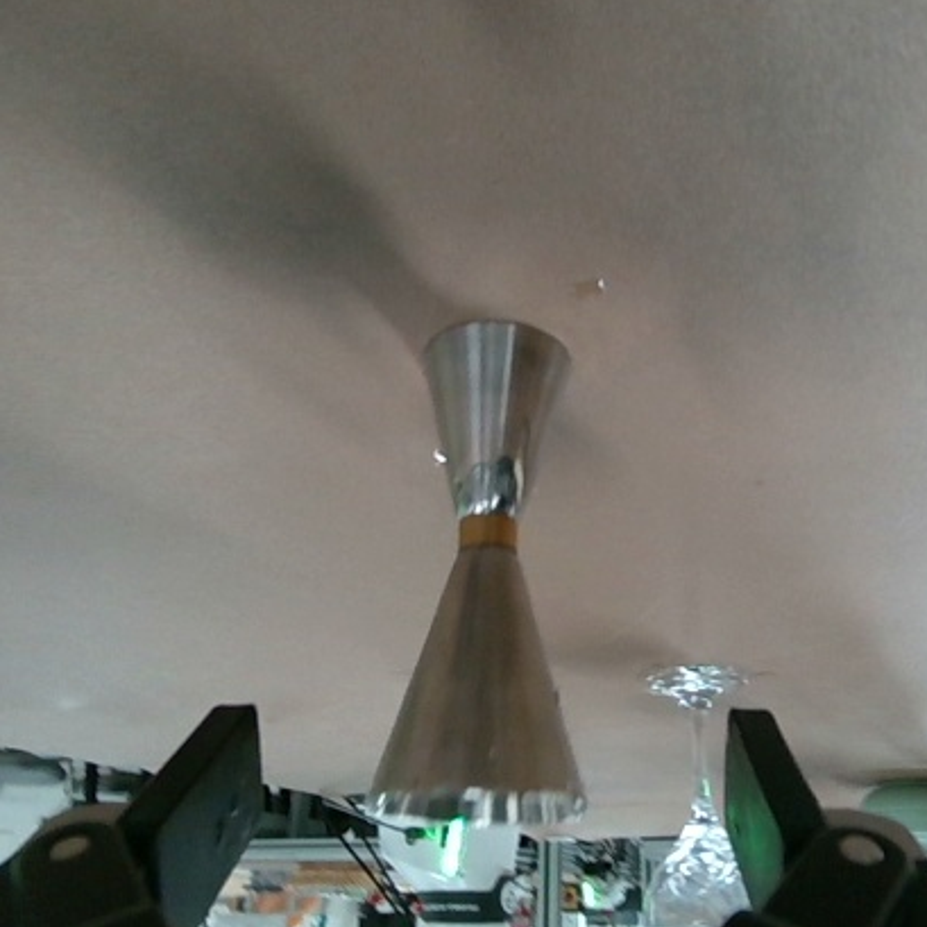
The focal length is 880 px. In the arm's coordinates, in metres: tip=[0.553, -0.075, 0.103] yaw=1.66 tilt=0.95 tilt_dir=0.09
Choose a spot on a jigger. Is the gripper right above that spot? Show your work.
Jigger: pixel (477, 608)
Where the gripper would land: (491, 767)
Error right in the picture ≈ -0.006 m
Error up in the picture ≈ -0.019 m, ignoring height (the point only appears above the landing spot because of the viewpoint)
Picture right, in the arm's axes = (cos(yaw), sin(yaw)) = (cos(1.66), sin(1.66)) = (-0.089, 0.996)
Picture up, in the arm's axes = (-sin(yaw), cos(yaw)) = (-0.996, -0.089)
Move = error right × picture right + error up × picture up = -0.006 × (-0.089, 0.996) + (-0.019) × (-0.996, -0.089) = (0.019, -0.004) m
Target = tip + move = (0.553, -0.075) + (0.019, -0.004) = (0.572, -0.079) m
Distance to move = √(0.019² + (-0.004)²) = 0.019 m
Lined up (within 0.02 m)? 0.019 < 0.02, so yes
